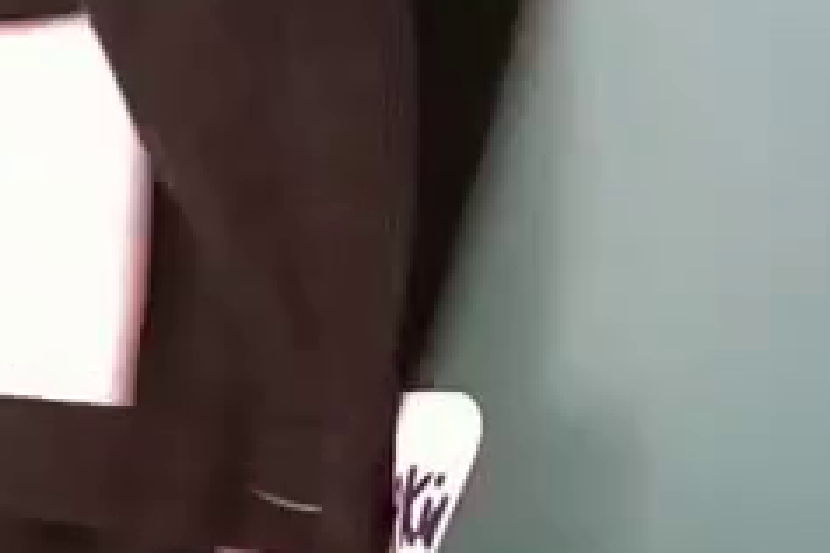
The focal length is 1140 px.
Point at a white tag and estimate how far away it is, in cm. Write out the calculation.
Pixel: (36, 222)
Edge pixels: (26, 396), (48, 23)
Span in pixels = √((48 − 26)² + (396 − 23)²) = 374 px
True span ≈ 4.7 cm
Distance from the camera = focal length × true span / span in pixels = 1140 × 4.7 / 374 = 14.3 cm
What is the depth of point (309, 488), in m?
0.134
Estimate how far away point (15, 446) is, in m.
0.145
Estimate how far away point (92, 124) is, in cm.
14.2
